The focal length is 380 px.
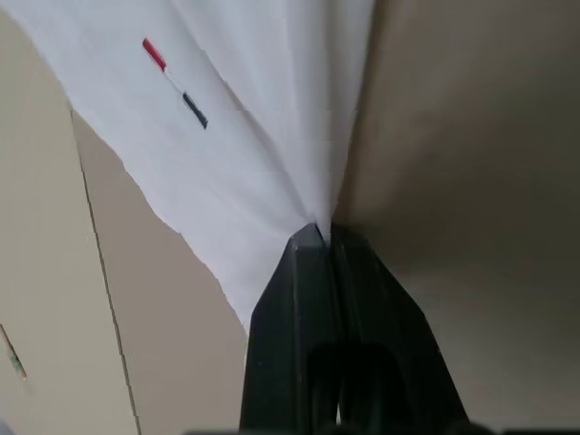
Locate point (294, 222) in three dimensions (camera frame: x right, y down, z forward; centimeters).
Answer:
(0.1, 0.1, 9.5)

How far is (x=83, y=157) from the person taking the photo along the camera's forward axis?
0.179m

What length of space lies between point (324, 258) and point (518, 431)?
4.1 centimetres

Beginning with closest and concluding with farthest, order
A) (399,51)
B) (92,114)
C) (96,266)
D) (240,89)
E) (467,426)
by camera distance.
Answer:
(467,426) < (399,51) < (240,89) < (92,114) < (96,266)

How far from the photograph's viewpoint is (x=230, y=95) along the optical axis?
10.1 centimetres

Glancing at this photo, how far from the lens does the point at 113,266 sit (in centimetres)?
19.6

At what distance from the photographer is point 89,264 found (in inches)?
8.06

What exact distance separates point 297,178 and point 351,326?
1.53 inches

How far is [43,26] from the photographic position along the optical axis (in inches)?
6.20

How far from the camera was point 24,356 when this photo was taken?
352 millimetres

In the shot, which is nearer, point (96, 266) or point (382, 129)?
point (382, 129)

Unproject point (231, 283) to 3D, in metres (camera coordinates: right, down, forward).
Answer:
(-0.020, 0.023, 0.131)

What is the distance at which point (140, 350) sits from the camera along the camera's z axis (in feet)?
0.682

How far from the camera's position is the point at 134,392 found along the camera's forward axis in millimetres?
226

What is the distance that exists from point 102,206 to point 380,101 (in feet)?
0.496

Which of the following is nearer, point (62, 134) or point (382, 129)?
point (382, 129)

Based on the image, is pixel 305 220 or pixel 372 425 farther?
pixel 305 220

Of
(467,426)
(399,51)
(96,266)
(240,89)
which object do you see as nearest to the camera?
(467,426)

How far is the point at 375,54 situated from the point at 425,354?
0.058 m

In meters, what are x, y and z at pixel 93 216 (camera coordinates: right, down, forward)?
(-0.100, -0.001, 0.190)

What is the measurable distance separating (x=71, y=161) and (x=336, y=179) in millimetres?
154

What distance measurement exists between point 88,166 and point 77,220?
0.113ft

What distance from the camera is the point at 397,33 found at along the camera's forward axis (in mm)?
76
